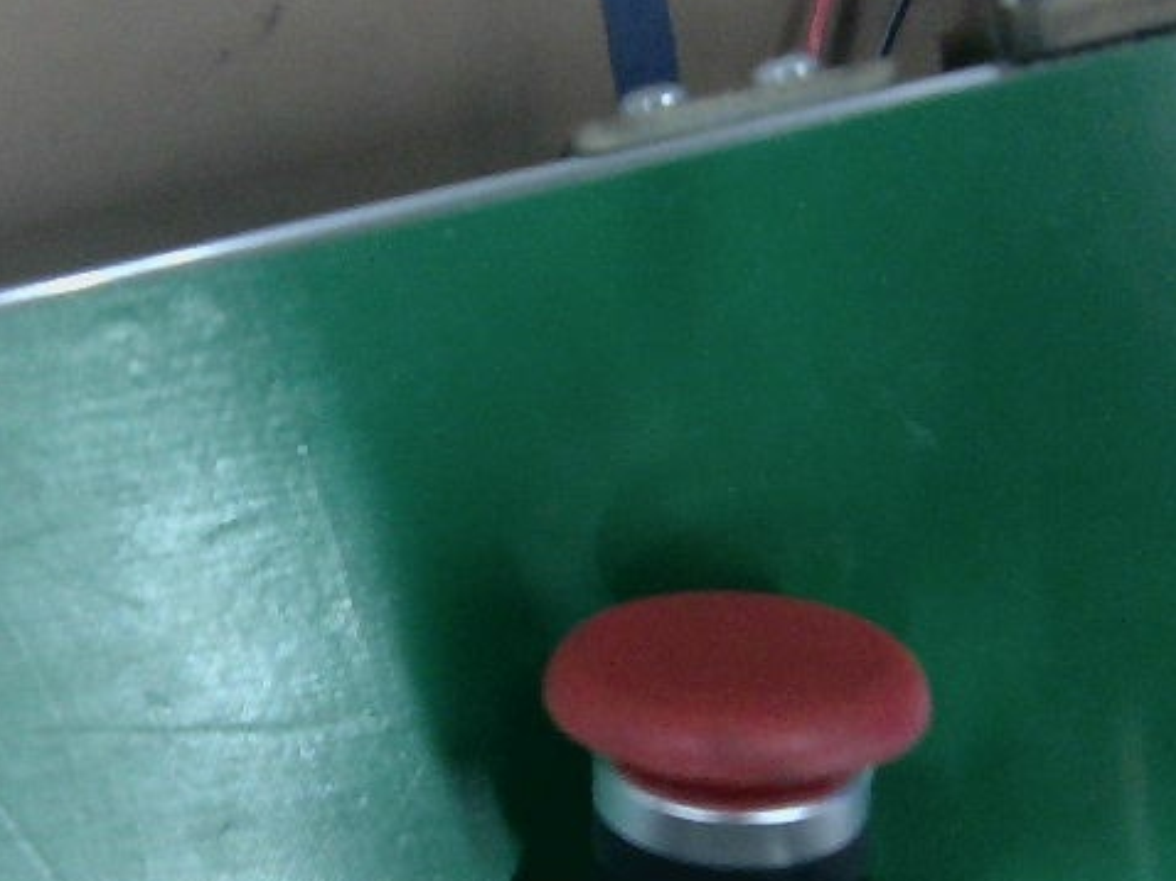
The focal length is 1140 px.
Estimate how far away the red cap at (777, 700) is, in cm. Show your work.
Physical span: about 4.0 cm
Endpoints: (547, 700), (928, 700)
Span in pixels = 928 - 547 = 381 px
Distance from the camera = focal length * physical span / span in pixels = 1140 * 4.0 / 381 = 12.0 cm
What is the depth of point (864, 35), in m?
0.181
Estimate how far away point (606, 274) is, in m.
0.122
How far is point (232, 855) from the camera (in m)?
0.143
